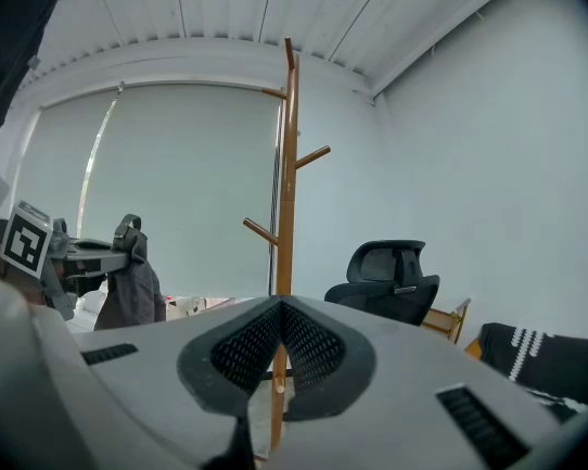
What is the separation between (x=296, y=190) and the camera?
1.17 m

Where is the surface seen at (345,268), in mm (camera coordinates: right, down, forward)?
(421, 278, 1317)

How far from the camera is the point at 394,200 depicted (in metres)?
1.45

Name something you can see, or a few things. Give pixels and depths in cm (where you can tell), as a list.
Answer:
- coat stand [286,186]: 34.0 cm
- grey bag [133,282]

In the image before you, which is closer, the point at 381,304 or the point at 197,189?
the point at 381,304

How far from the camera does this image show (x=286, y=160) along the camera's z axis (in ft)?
1.12

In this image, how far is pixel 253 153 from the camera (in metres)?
1.31

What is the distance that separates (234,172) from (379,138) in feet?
4.93

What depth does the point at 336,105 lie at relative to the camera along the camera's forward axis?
1303mm

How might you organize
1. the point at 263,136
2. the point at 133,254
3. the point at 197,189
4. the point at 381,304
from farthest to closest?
the point at 263,136
the point at 197,189
the point at 381,304
the point at 133,254

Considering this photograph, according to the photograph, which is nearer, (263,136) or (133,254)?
(133,254)

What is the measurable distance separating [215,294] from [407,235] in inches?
68.80

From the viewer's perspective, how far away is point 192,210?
1187mm

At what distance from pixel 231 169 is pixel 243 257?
756mm

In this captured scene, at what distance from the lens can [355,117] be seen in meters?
1.37

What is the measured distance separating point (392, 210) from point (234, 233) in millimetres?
1483

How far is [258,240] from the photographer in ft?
4.46

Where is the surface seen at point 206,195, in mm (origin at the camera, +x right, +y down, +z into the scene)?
(-719, -315, 1216)
